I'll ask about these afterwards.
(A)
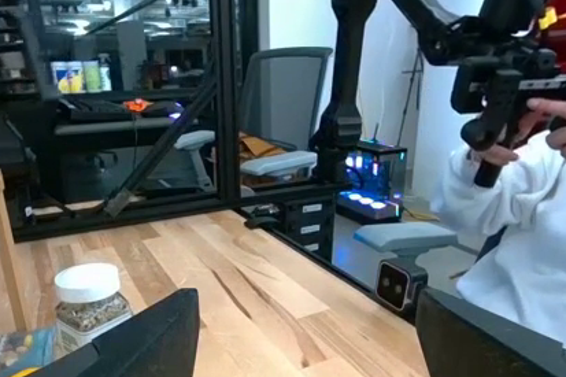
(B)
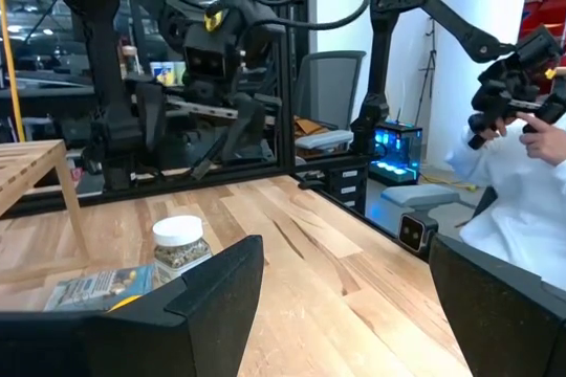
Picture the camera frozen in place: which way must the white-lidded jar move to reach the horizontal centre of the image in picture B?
right
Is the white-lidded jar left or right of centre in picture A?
left
